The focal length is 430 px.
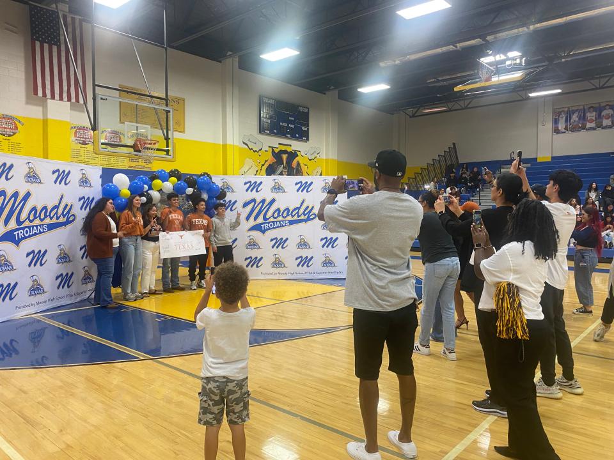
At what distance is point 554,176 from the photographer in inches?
127

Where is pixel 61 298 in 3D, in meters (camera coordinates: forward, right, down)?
(6.54, -3.71, 1.04)

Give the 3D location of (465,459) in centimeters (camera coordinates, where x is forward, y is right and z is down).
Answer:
(251, 92, 133)

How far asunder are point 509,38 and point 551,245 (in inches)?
477

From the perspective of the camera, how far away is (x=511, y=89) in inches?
668

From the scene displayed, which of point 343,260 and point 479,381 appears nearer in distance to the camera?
point 479,381

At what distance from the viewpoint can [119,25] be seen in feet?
34.6

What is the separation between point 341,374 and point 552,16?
10.5 meters

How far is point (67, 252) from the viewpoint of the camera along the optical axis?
6.53m

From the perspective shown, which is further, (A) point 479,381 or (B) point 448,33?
(B) point 448,33

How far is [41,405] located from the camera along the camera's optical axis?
323cm

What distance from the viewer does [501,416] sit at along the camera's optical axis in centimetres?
308

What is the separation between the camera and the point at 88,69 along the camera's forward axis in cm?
1007

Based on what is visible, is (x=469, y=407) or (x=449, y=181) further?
(x=449, y=181)

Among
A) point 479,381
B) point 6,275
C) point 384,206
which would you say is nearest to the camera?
point 384,206

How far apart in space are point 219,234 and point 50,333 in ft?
11.0

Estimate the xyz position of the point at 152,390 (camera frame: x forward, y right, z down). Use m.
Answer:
(3.49, -1.24, 1.30)

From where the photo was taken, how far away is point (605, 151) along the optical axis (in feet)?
54.9

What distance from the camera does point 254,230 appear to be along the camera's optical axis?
350 inches

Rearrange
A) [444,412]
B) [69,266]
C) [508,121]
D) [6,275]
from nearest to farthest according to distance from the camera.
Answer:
[444,412]
[6,275]
[69,266]
[508,121]

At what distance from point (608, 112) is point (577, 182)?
16816mm

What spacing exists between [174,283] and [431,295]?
5217 mm

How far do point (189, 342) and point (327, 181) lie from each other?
504cm
